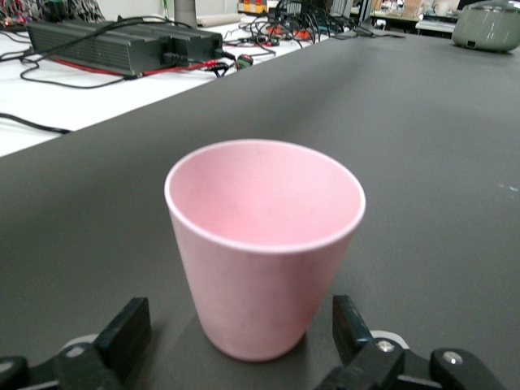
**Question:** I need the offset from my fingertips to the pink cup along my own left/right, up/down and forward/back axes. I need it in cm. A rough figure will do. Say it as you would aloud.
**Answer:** Right one centimetre; up five centimetres; forward zero centimetres.

